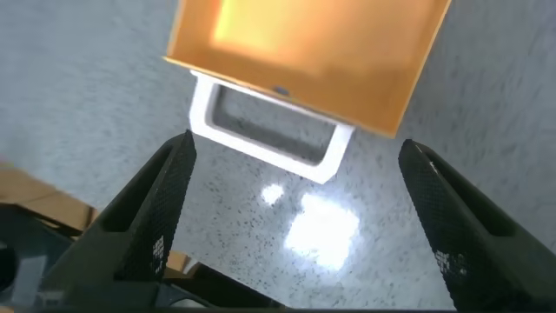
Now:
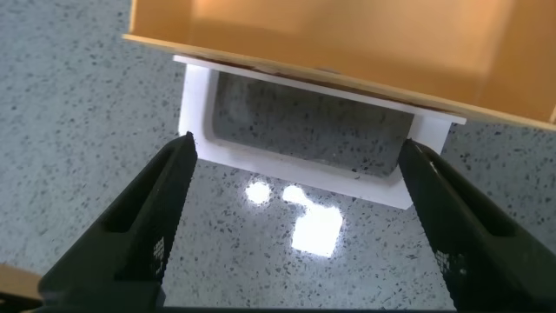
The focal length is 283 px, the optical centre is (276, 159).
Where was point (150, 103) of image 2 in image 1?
[177, 98]
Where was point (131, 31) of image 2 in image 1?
[170, 55]
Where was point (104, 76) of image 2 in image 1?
[151, 77]
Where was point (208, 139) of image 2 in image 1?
[207, 124]
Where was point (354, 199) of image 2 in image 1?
[300, 179]
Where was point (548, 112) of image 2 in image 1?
[394, 129]
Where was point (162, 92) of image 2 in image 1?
[186, 92]
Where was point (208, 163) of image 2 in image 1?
[208, 142]
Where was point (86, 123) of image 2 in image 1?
[135, 106]
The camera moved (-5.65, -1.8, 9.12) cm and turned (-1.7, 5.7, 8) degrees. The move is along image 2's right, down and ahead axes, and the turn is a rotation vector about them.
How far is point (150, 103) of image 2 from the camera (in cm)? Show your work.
Match in image 1: (177, 98)
Lens distortion: small
With the camera's turn undone = (177, 98) rotated by (1.7, -5.7, -8) degrees = (135, 104)
Shift in x = 135 − 150 = -15 px
Pixels from centre = 135 − 276 = -141 px
Depth = (focal length × move right − pixels from centre × move ahead) ÷ shift = (283 × (-5.65) − (-141) × 9.12) ÷ (-15) = (-1598.95 − (-1285.92)) ÷ (-15) = -313.03 ÷ (-15) = 20.9 cm
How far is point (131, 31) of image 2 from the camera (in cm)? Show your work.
Match in image 1: (170, 55)
Lens distortion: small
With the camera's turn undone = (170, 55) rotated by (1.7, -5.7, -8) degrees = (120, 59)
Shift in y = 59 − 31 = 28 px
Pixels from centre = 59 − 159 = -100 px
Depth = (focal length × move down − pixels from centre × move ahead) ÷ shift = (283 × (-1.8) − (-100) × 9.12) ÷ 28 = (-509.4 − (-912)) ÷ 28 = 402.6 ÷ 28 = 14.4 cm
